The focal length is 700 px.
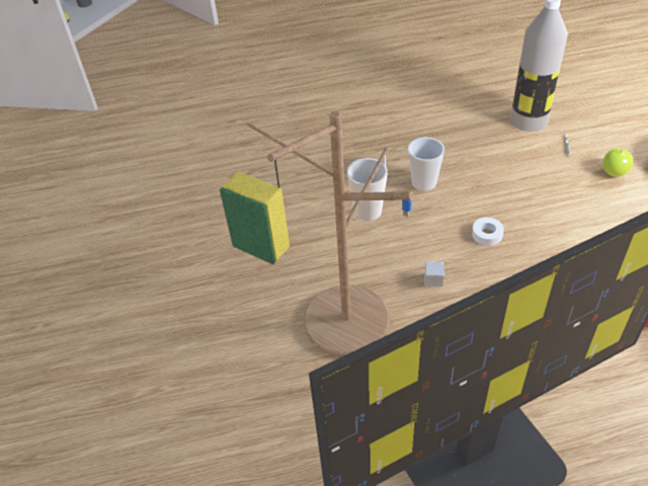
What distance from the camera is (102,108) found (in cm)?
179.4

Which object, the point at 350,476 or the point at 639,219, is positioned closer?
the point at 639,219

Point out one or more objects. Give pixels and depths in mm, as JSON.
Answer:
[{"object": "cube", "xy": [433, 273], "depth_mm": 1315}, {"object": "bottle", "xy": [539, 69], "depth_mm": 1511}, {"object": "cup", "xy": [361, 175], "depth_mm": 1200}]

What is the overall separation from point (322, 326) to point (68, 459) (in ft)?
1.575

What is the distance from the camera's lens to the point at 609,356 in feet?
3.402

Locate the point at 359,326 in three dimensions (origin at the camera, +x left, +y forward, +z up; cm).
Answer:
(-6.5, 126.7, -15.2)

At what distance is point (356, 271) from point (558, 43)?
64.8 centimetres

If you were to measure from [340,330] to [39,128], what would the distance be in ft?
3.274

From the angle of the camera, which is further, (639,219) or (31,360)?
(31,360)

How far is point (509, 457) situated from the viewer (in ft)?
3.566

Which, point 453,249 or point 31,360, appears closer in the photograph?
point 31,360

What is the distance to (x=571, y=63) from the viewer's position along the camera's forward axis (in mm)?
1812

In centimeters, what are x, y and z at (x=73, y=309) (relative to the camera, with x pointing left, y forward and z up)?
(48.6, 135.0, -12.9)

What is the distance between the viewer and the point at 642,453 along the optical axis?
1.090m

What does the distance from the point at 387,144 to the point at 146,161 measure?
568 millimetres

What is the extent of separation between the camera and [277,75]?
1.851 m

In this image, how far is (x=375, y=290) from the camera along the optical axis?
1340mm

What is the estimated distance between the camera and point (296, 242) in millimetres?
1436
